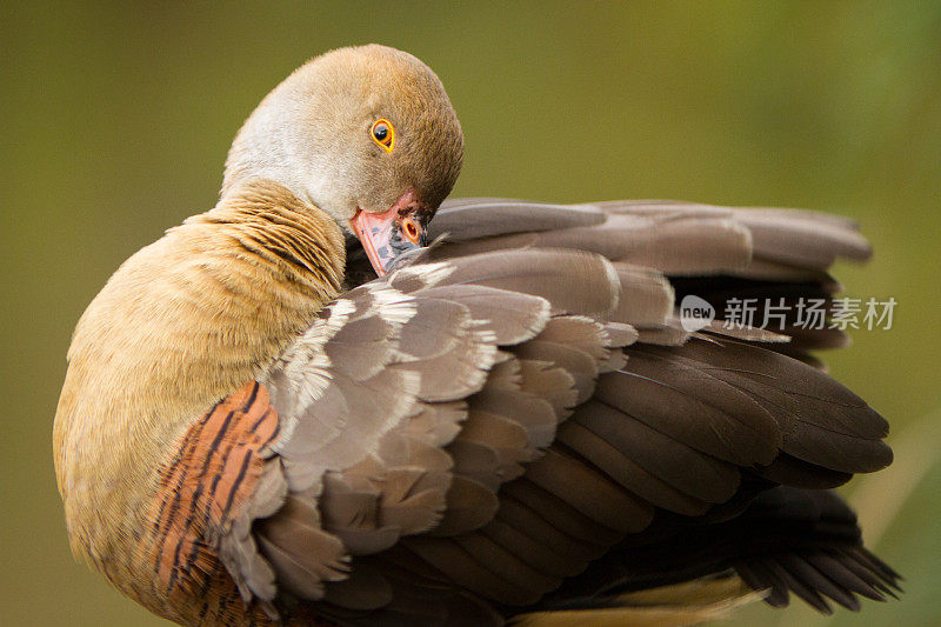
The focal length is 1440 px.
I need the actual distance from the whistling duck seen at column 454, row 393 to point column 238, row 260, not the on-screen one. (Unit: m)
0.079
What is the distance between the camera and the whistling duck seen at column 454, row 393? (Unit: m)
0.388
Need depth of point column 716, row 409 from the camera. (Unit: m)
0.401
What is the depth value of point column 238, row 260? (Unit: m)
0.417
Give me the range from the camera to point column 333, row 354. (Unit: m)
0.404
